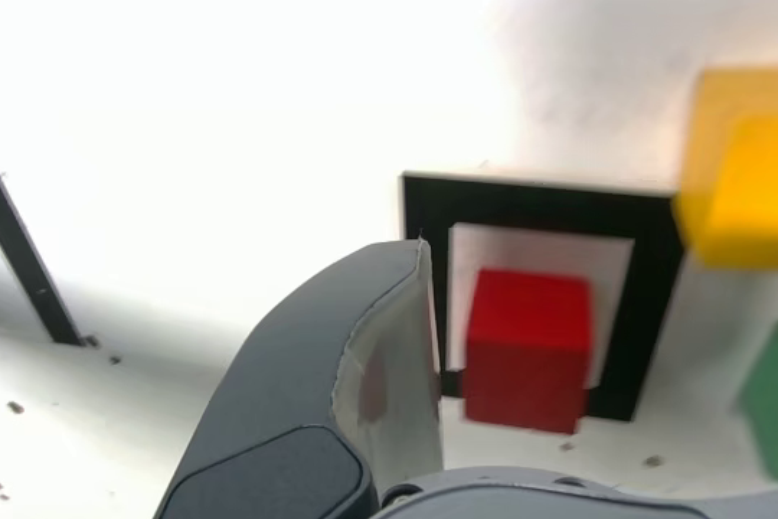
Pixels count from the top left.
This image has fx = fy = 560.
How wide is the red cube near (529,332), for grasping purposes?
3.8 centimetres
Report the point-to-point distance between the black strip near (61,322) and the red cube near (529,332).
23.5 centimetres
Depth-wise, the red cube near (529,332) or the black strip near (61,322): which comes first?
The red cube
